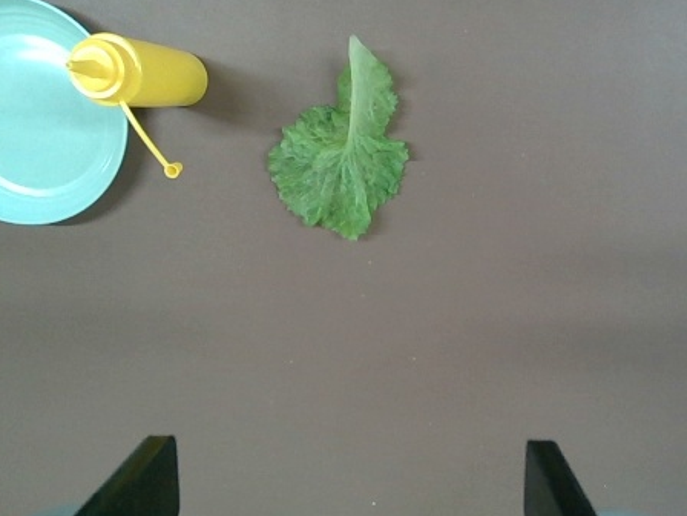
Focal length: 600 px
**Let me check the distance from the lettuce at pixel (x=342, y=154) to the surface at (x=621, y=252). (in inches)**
10.8in.

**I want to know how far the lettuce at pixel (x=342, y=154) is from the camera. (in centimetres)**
52.2cm.

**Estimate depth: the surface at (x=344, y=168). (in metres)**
0.525m.

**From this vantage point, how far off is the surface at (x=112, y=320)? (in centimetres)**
61.0cm.

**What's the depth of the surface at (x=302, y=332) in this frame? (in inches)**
23.2in.

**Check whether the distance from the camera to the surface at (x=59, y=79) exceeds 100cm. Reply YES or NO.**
NO.

